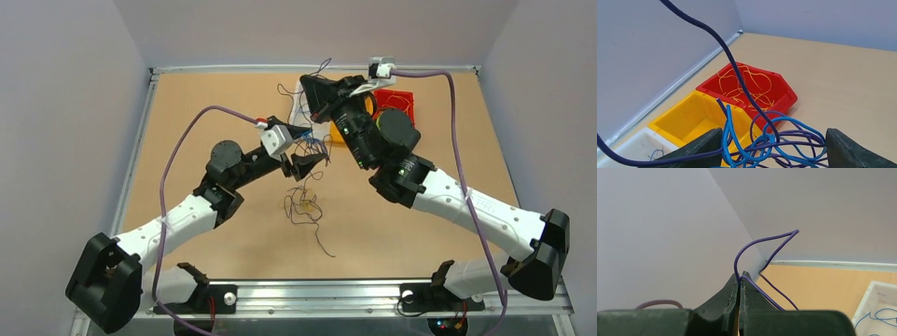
Question: In this picture, how far from the camera is the red bin at pixel [783, 102]?
[A] 1108 millimetres [B] 520 millimetres
Answer: B

Question: Is the yellow bin at pixel [674, 124] less than 200 millimetres from the gripper's fingertips?
[A] Yes [B] No
Answer: B

Question: I need the approach-axis distance from the fingertips to the white bin at pixel [607, 166].
[A] 52 millimetres [B] 99 millimetres
Answer: B

Question: I need to line up with the white bin at pixel [607, 166]. How far sideways?
[A] left: 287 millimetres [B] right: 287 millimetres
Answer: A

